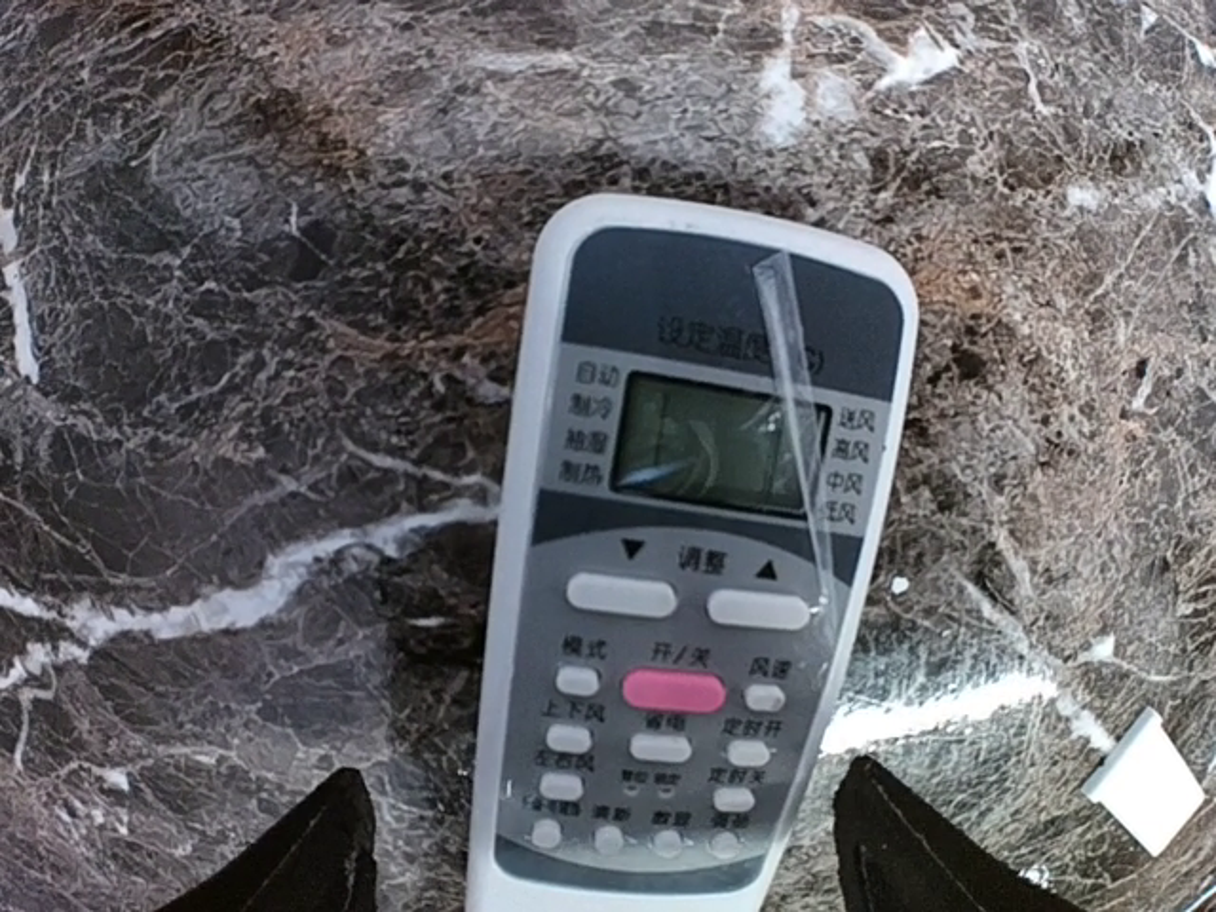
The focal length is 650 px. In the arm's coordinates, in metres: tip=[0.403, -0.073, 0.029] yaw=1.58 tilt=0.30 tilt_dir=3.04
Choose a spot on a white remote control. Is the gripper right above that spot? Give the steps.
White remote control: at (665, 654)
Going straight down, the gripper lands at: (607, 803)
Error right in the image ~ 0.008 m
Error up in the image ~ 0.027 m
Image right, in the arm's axes = (cos(yaw), sin(yaw)) = (cos(1.58), sin(1.58)) = (-0.009, 1.000)
Image up, in the arm's axes = (-sin(yaw), cos(yaw)) = (-1.000, -0.009)
Move = error right * image right + error up * image up = 0.008 * (-0.009, 1.000) + 0.027 * (-1.000, -0.009) = (-0.027, 0.008) m
Target = tip + move = (0.403, -0.073) + (-0.027, 0.008) = (0.376, -0.065) m
Length of the move = sqrt((-0.027)**2 + 0.008**2) = 0.028 m
Lined up (within 0.02 m)? 0.028 >= 0.02, so no
